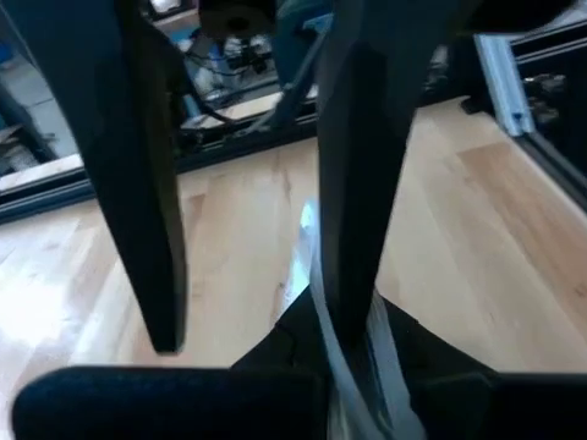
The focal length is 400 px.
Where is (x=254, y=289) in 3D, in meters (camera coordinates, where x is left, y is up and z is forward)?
(0.032, -0.056, 0.324)

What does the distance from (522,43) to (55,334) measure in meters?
0.594

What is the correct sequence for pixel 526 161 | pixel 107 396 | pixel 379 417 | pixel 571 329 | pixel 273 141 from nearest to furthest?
1. pixel 107 396
2. pixel 379 417
3. pixel 571 329
4. pixel 526 161
5. pixel 273 141

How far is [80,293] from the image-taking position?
0.386m

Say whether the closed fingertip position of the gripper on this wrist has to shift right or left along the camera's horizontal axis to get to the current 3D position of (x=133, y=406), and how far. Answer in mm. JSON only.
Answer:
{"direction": "left", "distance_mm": 24}

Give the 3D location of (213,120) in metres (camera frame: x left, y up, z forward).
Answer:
(0.114, 0.141, 0.563)

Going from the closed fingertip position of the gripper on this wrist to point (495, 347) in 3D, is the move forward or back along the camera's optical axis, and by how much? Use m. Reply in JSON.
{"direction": "forward", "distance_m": 0.121}

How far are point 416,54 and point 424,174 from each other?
32.6 centimetres

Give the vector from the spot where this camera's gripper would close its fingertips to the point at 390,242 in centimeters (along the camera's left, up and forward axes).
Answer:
(-6.9, 0.2, 21.1)

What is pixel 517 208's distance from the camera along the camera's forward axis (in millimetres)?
309

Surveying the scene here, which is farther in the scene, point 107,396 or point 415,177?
point 415,177

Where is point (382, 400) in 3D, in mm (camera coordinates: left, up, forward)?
(-15, -30, 65)

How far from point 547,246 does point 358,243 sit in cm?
25.9

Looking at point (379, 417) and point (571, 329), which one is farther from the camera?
point (571, 329)

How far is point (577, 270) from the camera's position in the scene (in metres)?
0.253

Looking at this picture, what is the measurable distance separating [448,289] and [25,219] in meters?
0.572

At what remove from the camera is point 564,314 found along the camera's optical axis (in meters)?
0.234

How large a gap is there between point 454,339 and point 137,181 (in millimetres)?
229

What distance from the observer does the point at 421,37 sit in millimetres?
67

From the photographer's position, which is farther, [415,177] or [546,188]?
[415,177]

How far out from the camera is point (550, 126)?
0.493 metres

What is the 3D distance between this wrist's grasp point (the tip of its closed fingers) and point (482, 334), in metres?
0.174

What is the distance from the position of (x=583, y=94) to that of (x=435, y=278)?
0.348 meters

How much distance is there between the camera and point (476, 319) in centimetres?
24.7

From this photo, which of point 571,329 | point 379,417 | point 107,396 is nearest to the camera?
point 107,396

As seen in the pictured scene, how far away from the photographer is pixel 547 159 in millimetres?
342

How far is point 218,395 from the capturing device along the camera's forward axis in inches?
1.36
